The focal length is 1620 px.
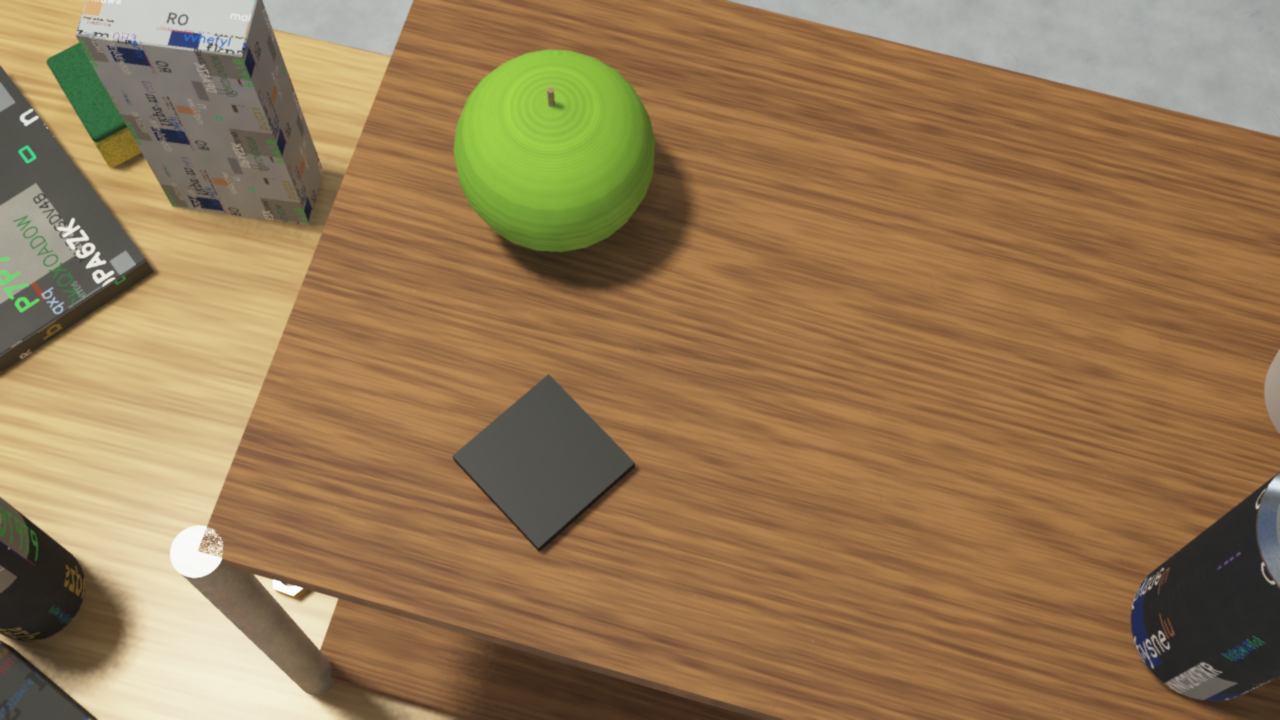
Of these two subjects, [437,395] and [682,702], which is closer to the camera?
[437,395]

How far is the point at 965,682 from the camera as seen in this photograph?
0.587 m

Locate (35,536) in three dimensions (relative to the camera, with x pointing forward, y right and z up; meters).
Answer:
(0.783, -0.292, -0.085)

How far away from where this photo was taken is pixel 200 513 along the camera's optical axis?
0.872 meters

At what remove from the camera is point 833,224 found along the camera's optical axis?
0.653m

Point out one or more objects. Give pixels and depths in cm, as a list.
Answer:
- tile (543, 462): 60.9 cm

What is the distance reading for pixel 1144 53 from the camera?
1846 millimetres

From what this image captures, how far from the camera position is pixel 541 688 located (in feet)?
2.711

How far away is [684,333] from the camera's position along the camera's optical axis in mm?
635

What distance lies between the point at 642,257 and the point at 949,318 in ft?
0.406

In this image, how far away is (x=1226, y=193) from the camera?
26.01 inches

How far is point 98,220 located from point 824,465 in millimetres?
496

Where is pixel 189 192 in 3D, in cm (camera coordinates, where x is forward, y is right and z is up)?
(91.5, -25.4, 9.5)

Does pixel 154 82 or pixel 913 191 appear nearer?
pixel 913 191

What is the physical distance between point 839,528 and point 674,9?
235 mm

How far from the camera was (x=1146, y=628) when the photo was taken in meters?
0.574

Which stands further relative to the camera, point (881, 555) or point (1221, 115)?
point (1221, 115)

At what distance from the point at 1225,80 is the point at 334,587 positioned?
1515 mm
